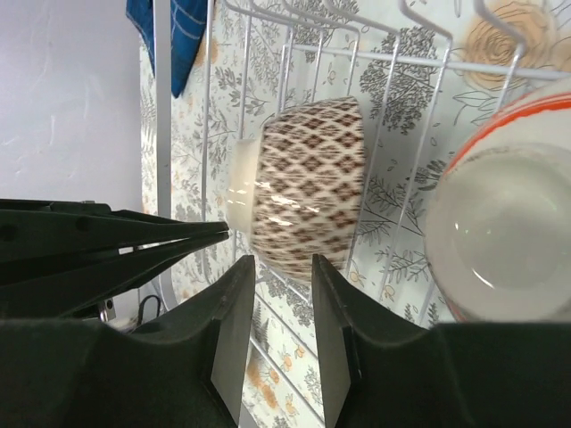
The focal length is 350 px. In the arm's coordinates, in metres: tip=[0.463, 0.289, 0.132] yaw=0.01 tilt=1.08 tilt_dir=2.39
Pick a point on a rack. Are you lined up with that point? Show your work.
Rack: pixel (443, 64)
Spot straight below the gripper: (333, 250)
Error right in the image ≈ 0.000 m
Error up in the image ≈ 0.092 m
Image right, in the arm's axes = (cos(yaw), sin(yaw)) = (cos(0.01), sin(0.01)) = (1.000, 0.010)
Image up, in the arm's axes = (-sin(yaw), cos(yaw)) = (-0.010, 1.000)
Move = error right * image right + error up * image up = 0.000 * (1.000, 0.010) + 0.092 * (-0.010, 1.000) = (-0.001, 0.092) m
Goal = tip + move = (0.463, 0.289) + (-0.001, 0.092) = (0.462, 0.381) m
Length of the move = sqrt((-0.001)^2 + 0.092^2) = 0.092 m
Lined up (within 0.02 m)? 0.092 >= 0.02, so no
